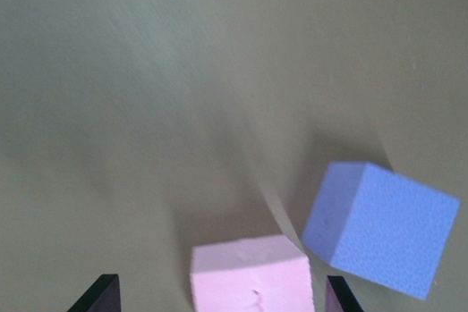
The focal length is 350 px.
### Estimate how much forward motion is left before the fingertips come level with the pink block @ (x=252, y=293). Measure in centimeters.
The forward distance from the fingertips along the tool axis to the pink block @ (x=252, y=293) is 1.7 centimeters.

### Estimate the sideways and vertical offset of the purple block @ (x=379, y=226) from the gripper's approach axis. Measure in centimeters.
The alignment correction needed for the purple block @ (x=379, y=226) in gripper coordinates is 8.4 centimeters right and 2.6 centimeters up.

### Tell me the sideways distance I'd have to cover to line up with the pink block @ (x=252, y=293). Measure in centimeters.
The horizontal offset in the image from the tool tip to the pink block @ (x=252, y=293) is 1.5 centimeters right.

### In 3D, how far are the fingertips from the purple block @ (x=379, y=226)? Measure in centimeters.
The distance from the fingertips to the purple block @ (x=379, y=226) is 9.2 centimeters.

